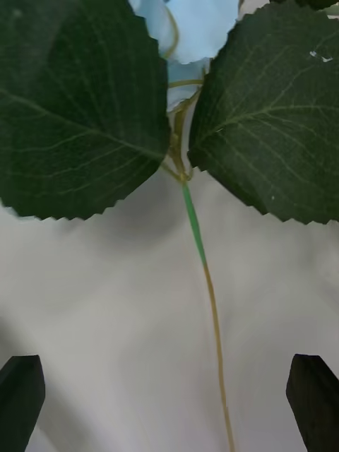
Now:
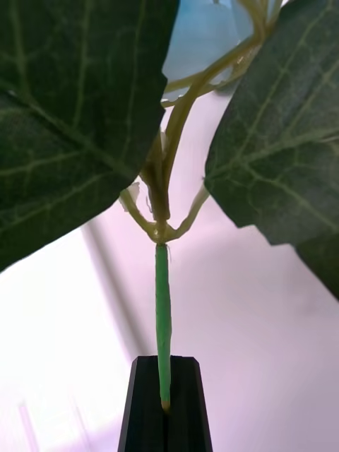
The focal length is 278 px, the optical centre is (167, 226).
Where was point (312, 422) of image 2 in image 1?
[274, 372]
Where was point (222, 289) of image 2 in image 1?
[118, 226]
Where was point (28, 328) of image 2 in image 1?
out of view
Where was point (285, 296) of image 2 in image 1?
[211, 214]
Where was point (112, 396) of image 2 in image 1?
out of view
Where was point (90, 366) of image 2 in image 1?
out of view
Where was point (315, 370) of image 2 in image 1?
[268, 305]
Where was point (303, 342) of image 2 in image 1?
[246, 273]
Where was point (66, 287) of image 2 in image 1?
out of view
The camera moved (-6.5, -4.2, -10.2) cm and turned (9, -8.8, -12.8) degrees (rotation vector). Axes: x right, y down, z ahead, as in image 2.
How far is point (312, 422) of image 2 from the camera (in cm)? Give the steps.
Same point in image 1: (274, 372)
Lens distortion: too large to triangulate
Estimated depth ≈ 26.3 cm
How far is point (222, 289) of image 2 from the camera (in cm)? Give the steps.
Same point in image 1: (118, 226)
Lens distortion: small
With the camera's turn undone = (118, 226) rotated by (-9, 8.8, 12.8) degrees = (157, 263)
Parallax in x = 157 - 222 = -65 px
Pixels from centre = 157 - 167 = -10 px
Depth = (focal length * move right - pixels from centre * move ahead) / parallax = (278 * (-6.5) - (-10) * (-10.2)) / (-65) = (-1807 - 102) / (-65) = -1909 / (-65) = 29.4 cm
